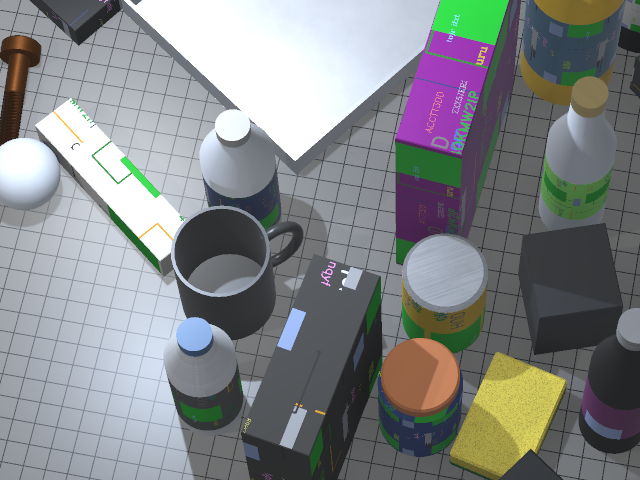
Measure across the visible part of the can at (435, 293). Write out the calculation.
Physical span ≈ 7.2 cm
Edges: (402, 293), (486, 293)
Span in pixels = 486 − 402 = 84 px
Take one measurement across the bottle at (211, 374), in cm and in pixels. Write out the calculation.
Physical span ≈ 5.8 cm
Edges: (170, 384), (237, 368)
Span in pixels = √((237 − 170)² + (384 − 368)²) = 69 px
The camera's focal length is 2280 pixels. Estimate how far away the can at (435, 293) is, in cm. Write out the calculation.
Depth = focal length × physical span / span in pixels = 2280 × 7.2 / 84 = 195.4 cm
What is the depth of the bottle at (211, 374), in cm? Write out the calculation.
Depth = focal length × physical span / span in pixels = 2280 × 5.8 / 69 = 191.7 cm
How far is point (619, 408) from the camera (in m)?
1.892
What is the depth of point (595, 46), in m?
2.039
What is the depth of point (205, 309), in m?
1.993
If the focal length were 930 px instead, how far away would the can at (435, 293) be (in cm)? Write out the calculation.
Depth = focal length × physical span / span in pixels = 930 × 7.2 / 84 = 79.7 cm
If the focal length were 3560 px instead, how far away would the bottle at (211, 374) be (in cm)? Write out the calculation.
Depth = focal length × physical span / span in pixels = 3560 × 5.8 / 69 = 299.2 cm
